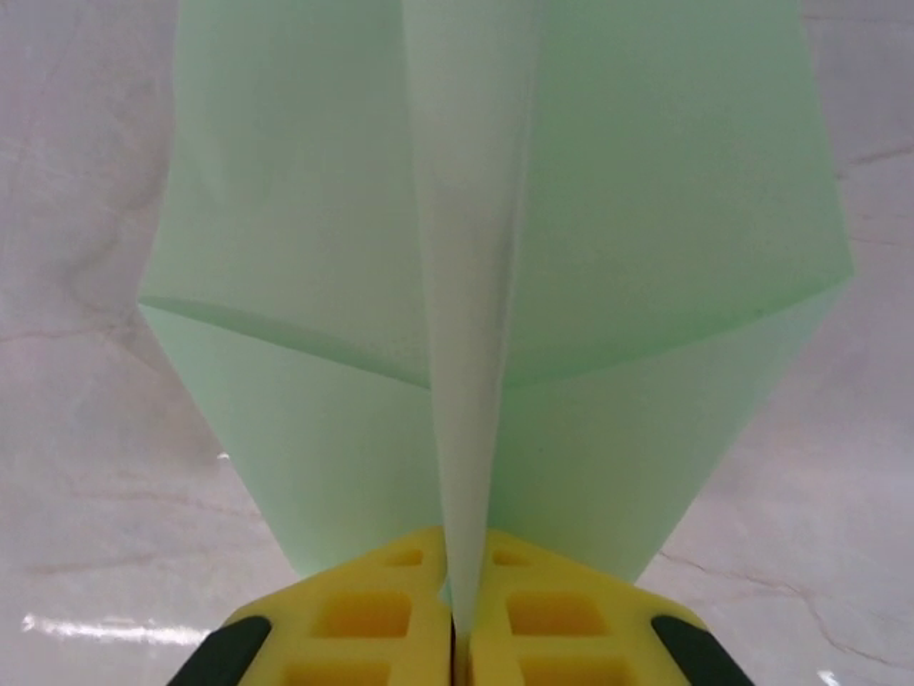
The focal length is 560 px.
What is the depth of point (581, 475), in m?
0.105
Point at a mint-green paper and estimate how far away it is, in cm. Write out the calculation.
Position in the image: (680, 260)
Edges: (143, 288), (837, 288)
Apparent size = 837 − 143 = 694 px
Physical size ≈ 11.9 cm
Depth = focal length × physical size / apparent size = 560 × 11.9 / 694 = 9.6 cm
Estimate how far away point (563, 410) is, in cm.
10.1
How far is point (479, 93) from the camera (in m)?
0.088
